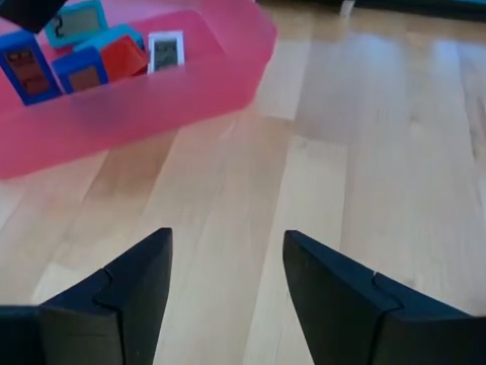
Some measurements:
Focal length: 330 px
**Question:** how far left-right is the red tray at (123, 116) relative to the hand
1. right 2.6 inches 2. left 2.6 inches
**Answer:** 2

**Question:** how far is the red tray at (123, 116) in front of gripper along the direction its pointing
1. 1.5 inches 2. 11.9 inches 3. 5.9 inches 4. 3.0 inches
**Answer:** 3

